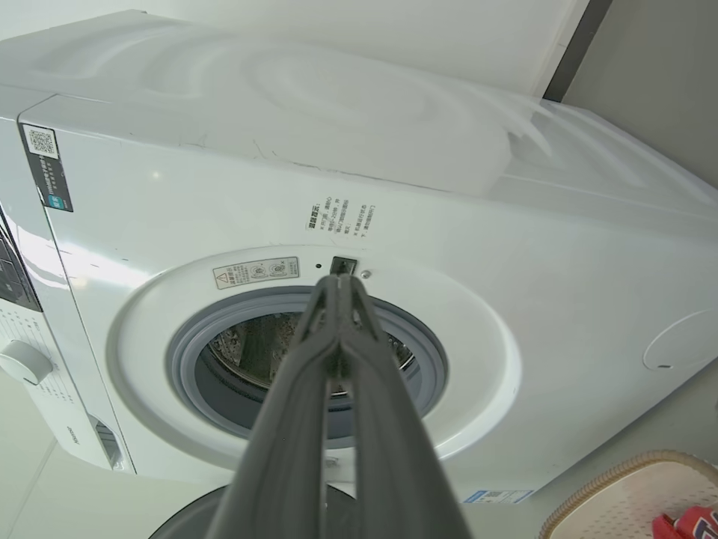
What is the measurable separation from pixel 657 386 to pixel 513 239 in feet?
1.096

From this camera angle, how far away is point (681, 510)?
43.1cm

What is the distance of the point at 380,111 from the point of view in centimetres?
39.9

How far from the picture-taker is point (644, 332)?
39.0cm

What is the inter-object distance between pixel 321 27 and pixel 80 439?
2.694ft

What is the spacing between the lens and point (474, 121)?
0.465 m

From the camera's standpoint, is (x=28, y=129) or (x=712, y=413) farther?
(x=712, y=413)

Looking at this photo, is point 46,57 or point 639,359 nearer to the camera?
point 46,57

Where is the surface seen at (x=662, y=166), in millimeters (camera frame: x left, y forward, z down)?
(-405, 503, -138)

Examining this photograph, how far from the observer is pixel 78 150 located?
234 mm

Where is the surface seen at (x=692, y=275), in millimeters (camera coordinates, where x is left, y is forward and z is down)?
(-301, 341, 5)

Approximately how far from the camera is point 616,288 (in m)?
0.346

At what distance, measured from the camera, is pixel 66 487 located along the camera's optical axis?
944 mm

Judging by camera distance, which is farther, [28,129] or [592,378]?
[592,378]

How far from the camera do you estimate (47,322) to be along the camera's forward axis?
13.63 inches

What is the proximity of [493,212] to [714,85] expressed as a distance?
47.9cm

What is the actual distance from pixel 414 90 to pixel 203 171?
0.395 meters

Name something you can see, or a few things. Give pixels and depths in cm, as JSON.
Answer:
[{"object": "small black latch socket", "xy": [344, 263], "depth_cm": 33.4}]
